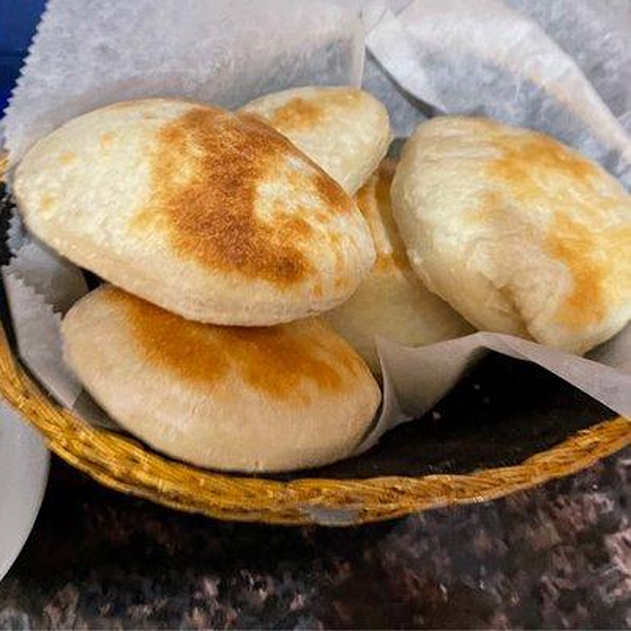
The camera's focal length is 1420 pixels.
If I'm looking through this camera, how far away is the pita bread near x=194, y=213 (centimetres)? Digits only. 44.3
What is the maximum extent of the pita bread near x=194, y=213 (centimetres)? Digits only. 11.5
